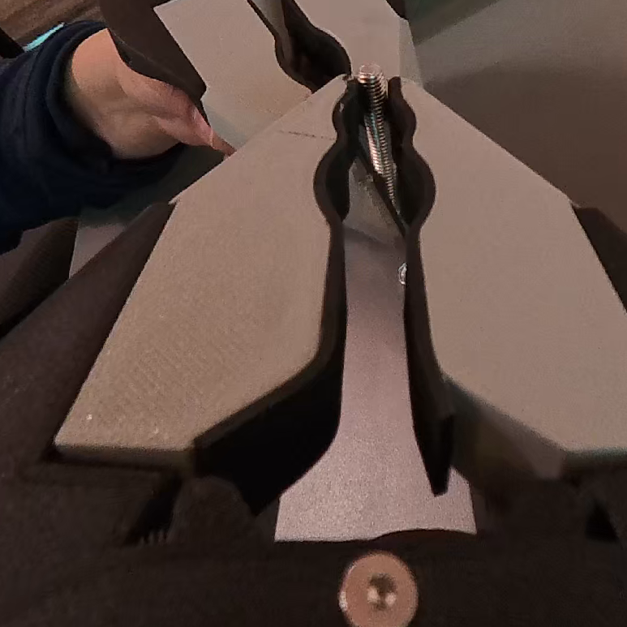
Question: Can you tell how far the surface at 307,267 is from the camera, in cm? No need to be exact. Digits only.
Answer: 9

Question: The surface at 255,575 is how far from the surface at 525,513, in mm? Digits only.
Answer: 24

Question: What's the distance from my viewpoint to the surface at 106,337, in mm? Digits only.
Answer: 81

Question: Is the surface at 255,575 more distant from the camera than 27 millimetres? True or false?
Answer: true

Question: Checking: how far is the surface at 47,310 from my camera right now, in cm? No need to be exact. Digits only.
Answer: 8

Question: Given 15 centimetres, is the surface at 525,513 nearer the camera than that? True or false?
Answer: true

